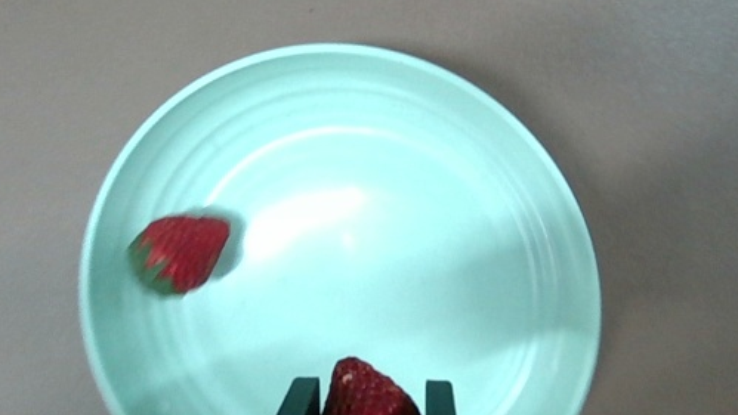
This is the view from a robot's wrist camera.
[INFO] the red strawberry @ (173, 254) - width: 3.2 centimetres
